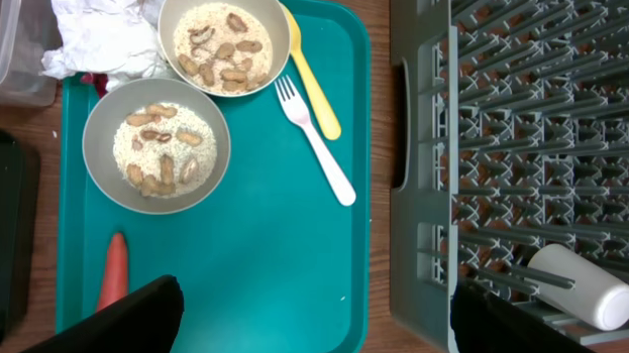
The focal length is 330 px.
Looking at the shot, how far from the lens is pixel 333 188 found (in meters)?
0.37

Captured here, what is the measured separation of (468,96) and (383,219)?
0.612 ft

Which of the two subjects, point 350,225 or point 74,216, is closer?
point 74,216

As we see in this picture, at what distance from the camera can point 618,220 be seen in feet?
1.56

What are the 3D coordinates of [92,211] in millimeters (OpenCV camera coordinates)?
(-212, 33, 313)

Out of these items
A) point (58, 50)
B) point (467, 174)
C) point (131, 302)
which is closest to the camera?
point (131, 302)

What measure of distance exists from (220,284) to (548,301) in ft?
1.27

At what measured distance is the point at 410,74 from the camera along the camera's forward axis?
1.202 feet

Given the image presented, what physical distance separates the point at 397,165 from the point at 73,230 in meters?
0.35

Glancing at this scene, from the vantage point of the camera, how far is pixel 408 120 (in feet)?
1.21

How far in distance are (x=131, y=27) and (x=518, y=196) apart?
0.48 m

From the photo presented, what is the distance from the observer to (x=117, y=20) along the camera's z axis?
270mm

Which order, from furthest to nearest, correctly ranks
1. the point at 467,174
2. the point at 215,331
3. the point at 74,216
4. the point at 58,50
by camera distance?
the point at 467,174
the point at 215,331
the point at 74,216
the point at 58,50

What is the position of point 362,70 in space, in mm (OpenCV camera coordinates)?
(56, -123, 379)

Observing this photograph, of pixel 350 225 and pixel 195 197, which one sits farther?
pixel 350 225

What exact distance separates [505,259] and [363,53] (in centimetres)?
32.1

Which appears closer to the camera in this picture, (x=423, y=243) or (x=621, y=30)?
(x=423, y=243)

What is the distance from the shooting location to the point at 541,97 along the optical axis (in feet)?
1.47

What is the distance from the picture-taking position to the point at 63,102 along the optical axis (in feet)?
0.97

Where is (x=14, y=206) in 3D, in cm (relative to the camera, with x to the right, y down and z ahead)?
(-25.4, 2.5, 27.8)

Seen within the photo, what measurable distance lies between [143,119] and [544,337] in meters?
0.34

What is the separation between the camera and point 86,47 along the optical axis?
0.869ft

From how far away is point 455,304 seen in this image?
0.09m
